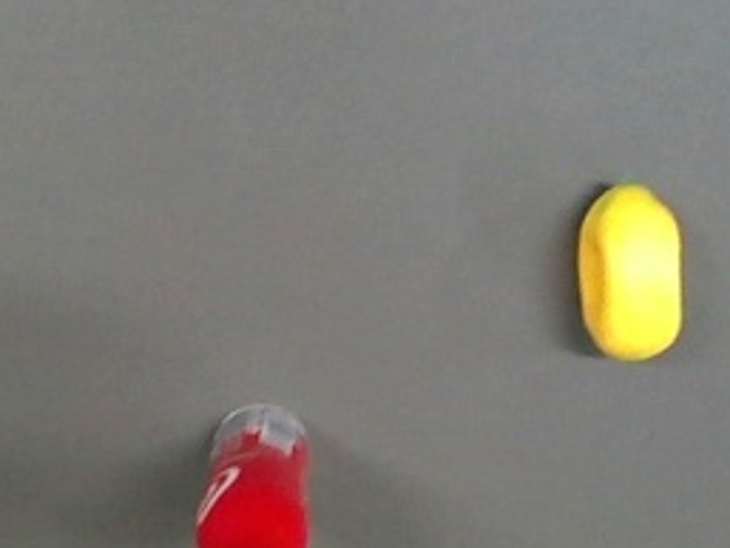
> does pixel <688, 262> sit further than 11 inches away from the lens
yes
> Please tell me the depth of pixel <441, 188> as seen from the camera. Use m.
approximately 0.57 metres
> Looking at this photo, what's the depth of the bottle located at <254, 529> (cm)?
approximately 46 centimetres
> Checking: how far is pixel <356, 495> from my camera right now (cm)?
approximately 60 centimetres
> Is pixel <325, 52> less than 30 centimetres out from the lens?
no
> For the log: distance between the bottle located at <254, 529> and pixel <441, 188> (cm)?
approximately 20 centimetres
